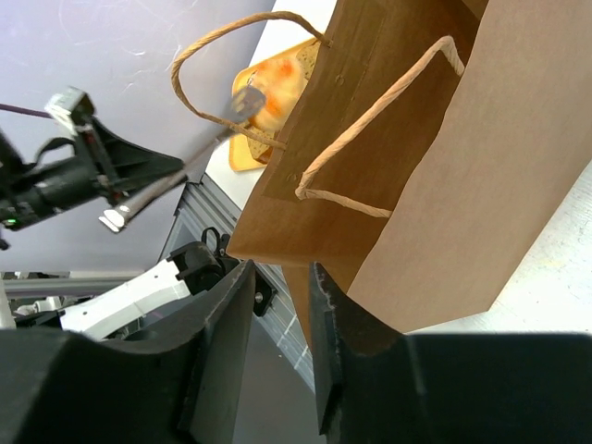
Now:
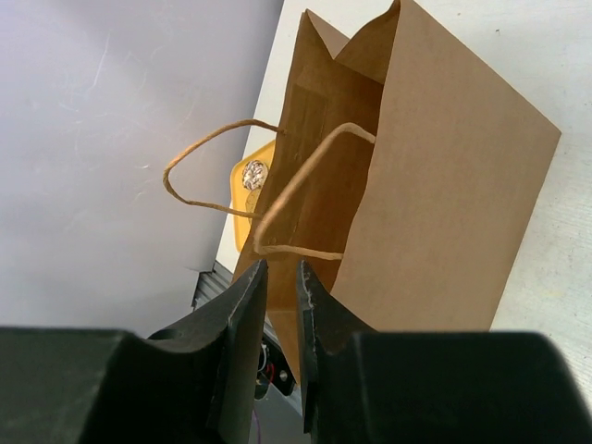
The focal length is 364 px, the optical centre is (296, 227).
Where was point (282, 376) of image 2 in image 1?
[258, 297]
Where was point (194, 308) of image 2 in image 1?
[176, 220]
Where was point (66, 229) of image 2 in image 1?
[44, 110]
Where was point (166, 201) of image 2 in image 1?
[159, 98]
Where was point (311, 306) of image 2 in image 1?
on the gripper
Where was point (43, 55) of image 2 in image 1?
out of view
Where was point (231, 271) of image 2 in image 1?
[223, 189]
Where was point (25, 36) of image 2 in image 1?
out of view
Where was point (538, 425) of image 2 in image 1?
on the gripper
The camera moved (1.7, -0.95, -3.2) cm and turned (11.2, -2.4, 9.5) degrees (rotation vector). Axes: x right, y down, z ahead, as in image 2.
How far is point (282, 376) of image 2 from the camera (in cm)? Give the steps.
Same point in image 1: (258, 297)
Lens distortion: small
Without the rotation = (258, 297) rotated by (-11.2, 2.4, -9.5) degrees = (290, 379)
Disparity in x = 290 - 282 = 8 px, too small to triangulate
Depth ≈ 69.2 cm
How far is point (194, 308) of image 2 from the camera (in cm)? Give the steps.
Same point in image 1: (176, 220)
Lens distortion: small
Without the rotation = (176, 220) rotated by (-11.2, 2.4, -9.5) degrees = (197, 310)
Disparity in x = 197 - 194 = 3 px, too small to triangulate
Depth ≈ 95.7 cm
